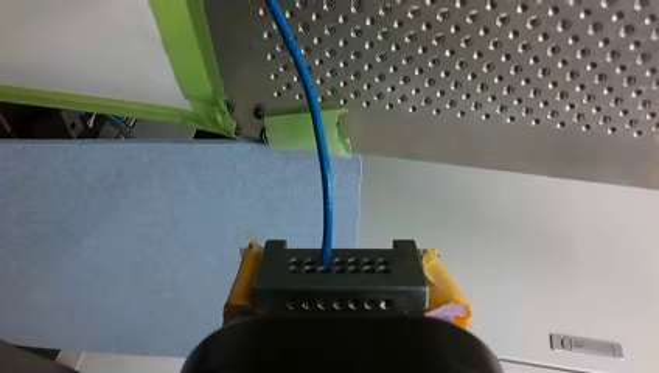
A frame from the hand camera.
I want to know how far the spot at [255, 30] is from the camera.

36.5 centimeters.

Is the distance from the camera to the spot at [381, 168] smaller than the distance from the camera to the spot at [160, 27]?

No.

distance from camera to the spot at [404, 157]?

45.8 centimeters.

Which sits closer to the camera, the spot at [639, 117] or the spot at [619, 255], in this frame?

The spot at [639, 117].

